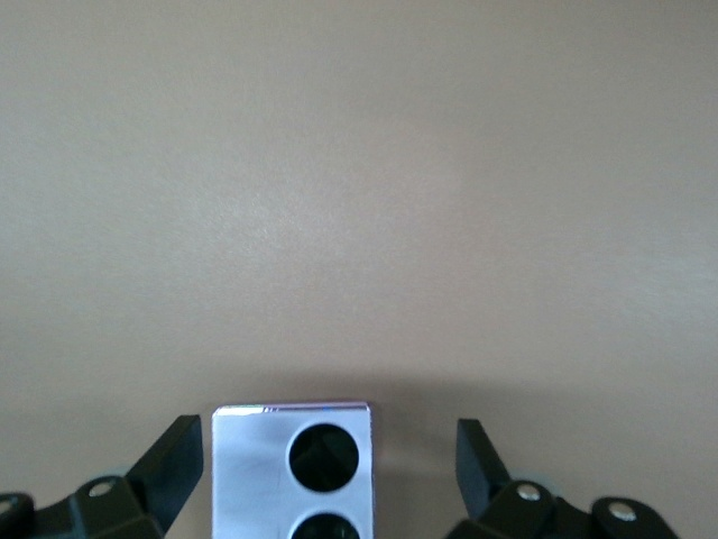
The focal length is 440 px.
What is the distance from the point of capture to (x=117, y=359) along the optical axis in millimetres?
218

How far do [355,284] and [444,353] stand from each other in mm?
59

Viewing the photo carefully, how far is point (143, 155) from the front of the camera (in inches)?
9.01

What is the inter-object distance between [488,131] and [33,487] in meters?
0.30

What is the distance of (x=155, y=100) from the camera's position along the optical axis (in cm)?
23.2

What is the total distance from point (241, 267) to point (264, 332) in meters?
0.04

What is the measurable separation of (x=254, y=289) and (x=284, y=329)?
0.03m

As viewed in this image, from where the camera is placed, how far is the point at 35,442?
213 mm

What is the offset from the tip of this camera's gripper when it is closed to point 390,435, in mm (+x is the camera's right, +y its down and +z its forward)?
(26, 24, 57)

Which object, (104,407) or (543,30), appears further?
(543,30)

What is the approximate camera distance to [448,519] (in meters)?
0.22

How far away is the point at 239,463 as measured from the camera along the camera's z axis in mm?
192

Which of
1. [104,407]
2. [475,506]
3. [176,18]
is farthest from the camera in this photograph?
[176,18]

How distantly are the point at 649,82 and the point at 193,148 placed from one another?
0.844 feet

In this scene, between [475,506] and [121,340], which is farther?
[121,340]

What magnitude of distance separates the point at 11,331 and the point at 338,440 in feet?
0.57

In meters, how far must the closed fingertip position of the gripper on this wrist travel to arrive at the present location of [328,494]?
0.05

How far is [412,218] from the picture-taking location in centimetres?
23.2

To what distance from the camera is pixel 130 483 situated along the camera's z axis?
0.369 feet

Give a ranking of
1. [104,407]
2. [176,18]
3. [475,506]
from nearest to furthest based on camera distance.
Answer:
[475,506] → [104,407] → [176,18]

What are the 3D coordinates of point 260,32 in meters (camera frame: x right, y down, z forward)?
(-0.056, -0.132, 0.238)

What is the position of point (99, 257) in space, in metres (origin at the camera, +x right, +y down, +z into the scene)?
(-0.136, -0.007, 0.223)

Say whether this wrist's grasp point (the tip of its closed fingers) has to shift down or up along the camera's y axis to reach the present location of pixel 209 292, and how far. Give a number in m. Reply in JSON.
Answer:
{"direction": "up", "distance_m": 0.049}

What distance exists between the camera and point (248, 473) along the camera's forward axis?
0.19m

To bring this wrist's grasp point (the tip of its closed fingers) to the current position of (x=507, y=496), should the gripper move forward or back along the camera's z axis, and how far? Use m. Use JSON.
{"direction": "back", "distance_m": 0.060}

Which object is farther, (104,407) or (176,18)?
(176,18)

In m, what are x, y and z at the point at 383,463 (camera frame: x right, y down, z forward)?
(0.011, 0.097, 0.219)
